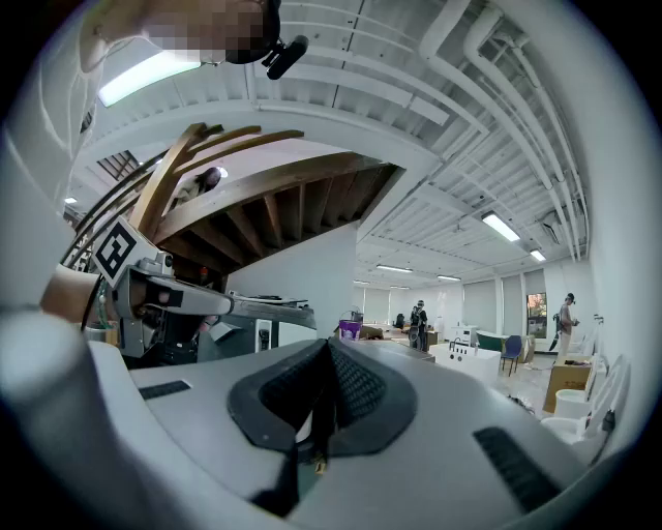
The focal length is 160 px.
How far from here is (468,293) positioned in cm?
501.6

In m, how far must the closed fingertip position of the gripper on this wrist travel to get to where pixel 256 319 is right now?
0.742

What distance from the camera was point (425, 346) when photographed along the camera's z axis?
3.941 metres

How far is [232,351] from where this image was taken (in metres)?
0.615

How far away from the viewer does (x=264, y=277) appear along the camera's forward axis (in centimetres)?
198.5

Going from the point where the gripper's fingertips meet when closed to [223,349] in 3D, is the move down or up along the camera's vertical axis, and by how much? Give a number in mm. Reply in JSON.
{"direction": "down", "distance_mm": 363}

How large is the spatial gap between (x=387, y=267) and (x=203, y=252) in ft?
13.972

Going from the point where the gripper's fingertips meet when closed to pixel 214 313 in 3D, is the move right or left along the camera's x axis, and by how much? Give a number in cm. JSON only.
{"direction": "left", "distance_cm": 13.6}

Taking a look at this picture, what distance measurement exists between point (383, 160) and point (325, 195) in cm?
62.1

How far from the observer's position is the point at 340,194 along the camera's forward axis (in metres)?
1.585

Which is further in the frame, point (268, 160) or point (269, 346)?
point (268, 160)

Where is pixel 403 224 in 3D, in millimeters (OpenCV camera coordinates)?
(1294, -701, 2653)

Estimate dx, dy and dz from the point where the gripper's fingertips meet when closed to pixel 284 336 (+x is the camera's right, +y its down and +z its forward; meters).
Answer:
(-0.244, 0.336, 0.644)

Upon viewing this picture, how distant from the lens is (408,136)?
40.68 inches

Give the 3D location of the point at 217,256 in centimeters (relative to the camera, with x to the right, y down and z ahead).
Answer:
(-136.5, -7.5, 160.2)

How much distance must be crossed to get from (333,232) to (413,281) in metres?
4.523

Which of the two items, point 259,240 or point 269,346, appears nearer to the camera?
point 269,346

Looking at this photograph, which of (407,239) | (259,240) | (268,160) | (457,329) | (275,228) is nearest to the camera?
(268,160)

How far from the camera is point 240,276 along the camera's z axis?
1.905 metres

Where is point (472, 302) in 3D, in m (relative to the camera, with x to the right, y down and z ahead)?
(5.360, 1.550, 4.714)

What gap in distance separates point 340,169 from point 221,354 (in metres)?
1.393

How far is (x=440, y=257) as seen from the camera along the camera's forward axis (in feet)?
11.958

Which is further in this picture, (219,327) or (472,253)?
(472,253)

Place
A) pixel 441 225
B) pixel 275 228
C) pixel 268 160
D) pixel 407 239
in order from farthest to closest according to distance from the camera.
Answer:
pixel 407 239 → pixel 441 225 → pixel 275 228 → pixel 268 160

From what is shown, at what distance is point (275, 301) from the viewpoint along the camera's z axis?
0.930 m

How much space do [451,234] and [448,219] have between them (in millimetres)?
606

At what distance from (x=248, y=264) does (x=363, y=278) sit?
448.6 centimetres
